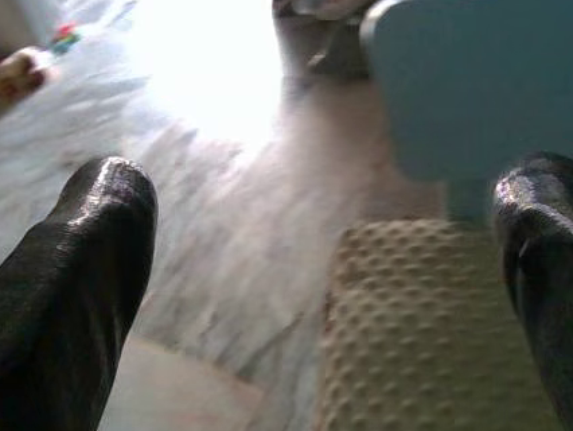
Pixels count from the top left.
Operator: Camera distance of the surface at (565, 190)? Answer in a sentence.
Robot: In camera coordinates, the surface at (565, 190) has a depth of 89 mm.
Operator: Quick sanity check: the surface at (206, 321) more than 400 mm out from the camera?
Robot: Yes.
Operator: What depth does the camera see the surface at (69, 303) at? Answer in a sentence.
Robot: From the lens, the surface at (69, 303) is about 69 mm away.
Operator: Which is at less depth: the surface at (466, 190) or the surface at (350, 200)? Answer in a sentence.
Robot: Comparing the surface at (466, 190) and the surface at (350, 200), the smaller distance from the camera belongs to the surface at (466, 190).
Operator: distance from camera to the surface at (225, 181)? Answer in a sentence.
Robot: From where the picture was taken, the surface at (225, 181) is about 1226 mm away.
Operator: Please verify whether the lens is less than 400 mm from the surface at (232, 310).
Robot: No.
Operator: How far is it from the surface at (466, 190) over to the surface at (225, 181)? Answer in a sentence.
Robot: The distance of the surface at (466, 190) from the surface at (225, 181) is about 759 mm.
